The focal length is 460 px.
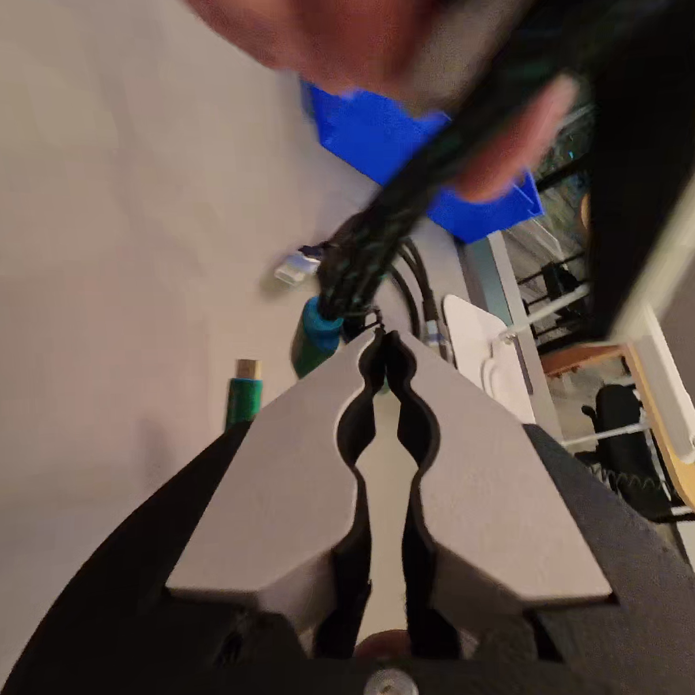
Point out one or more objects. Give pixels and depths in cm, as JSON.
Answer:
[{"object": "blue bin", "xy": [385, 138], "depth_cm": 43.7}, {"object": "teal plug", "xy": [316, 335], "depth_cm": 14.2}, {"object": "silver plug", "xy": [295, 271], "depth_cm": 32.6}, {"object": "white table", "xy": [14, 185], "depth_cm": 23.8}]

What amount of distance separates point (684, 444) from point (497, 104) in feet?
1.28

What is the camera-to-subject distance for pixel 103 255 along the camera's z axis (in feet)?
0.83

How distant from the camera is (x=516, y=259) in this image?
3.21m

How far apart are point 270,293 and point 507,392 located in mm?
321

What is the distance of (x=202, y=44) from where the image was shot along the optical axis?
37.9cm

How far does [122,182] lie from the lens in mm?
279

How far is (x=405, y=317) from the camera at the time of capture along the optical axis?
1.457 feet

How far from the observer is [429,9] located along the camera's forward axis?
0.326 ft

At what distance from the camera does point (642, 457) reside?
1693 mm

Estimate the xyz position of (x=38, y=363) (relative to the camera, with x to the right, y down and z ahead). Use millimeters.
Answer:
(-131, 9, 213)

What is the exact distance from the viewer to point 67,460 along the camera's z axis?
20.4 cm

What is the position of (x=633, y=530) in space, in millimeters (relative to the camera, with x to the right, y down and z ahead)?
(45, 29, 67)
